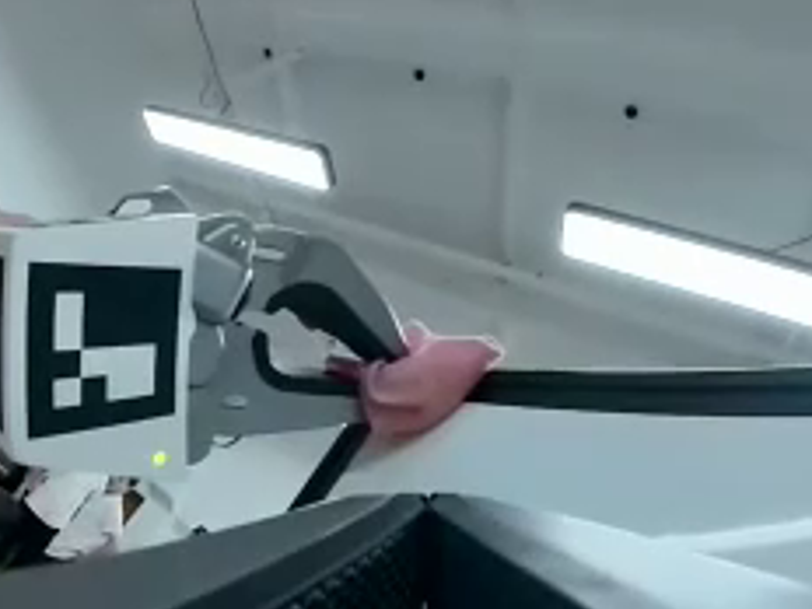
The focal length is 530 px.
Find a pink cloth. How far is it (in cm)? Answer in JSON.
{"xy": [418, 390], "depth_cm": 25.3}
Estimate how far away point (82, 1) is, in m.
3.071
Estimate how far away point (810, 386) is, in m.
0.172
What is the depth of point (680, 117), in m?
2.115
